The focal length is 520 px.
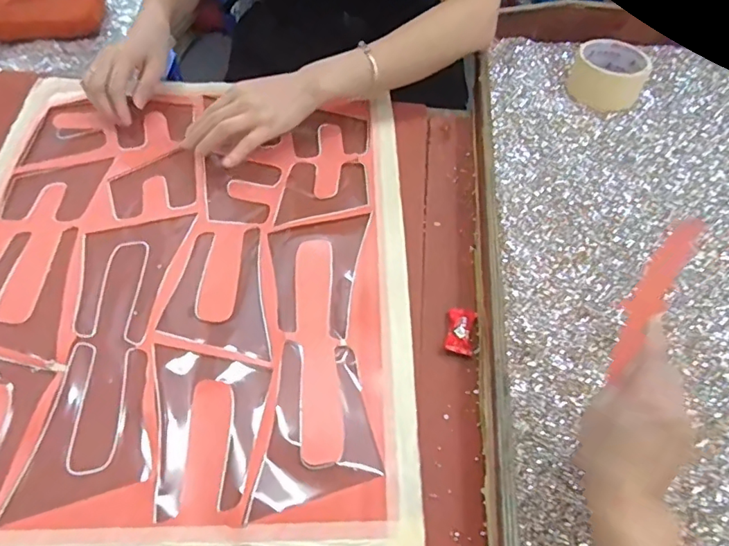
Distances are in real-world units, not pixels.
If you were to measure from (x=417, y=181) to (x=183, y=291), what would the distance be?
29.2cm

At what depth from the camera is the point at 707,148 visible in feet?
2.168

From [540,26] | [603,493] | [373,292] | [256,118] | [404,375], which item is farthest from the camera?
[540,26]

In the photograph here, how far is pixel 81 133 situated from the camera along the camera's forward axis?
648 mm

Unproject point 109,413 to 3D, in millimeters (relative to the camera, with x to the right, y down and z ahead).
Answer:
(-226, 124, 461)

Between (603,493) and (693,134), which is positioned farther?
(693,134)

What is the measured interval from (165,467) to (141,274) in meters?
0.203

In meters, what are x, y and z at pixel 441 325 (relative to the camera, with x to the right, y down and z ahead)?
(0.077, 0.052, 0.522)

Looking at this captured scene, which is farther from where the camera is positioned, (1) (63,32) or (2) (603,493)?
(1) (63,32)

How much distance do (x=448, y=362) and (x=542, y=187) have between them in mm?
247

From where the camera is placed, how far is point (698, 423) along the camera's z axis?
46.6cm

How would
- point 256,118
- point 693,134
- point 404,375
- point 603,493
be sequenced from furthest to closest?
point 693,134, point 256,118, point 404,375, point 603,493

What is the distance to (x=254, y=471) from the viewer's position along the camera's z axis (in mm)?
438

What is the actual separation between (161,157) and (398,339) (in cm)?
36.8

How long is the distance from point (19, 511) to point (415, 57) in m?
0.607

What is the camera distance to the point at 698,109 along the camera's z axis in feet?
2.301

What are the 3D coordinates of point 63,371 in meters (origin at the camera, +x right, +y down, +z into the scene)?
(-0.276, 0.091, 0.478)

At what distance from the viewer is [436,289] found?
54.7 centimetres

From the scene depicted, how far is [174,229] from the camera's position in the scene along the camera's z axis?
22.68 inches

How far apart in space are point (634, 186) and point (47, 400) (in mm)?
657

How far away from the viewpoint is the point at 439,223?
1.936 feet

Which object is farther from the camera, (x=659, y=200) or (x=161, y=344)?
(x=659, y=200)

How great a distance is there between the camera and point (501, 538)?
387 mm
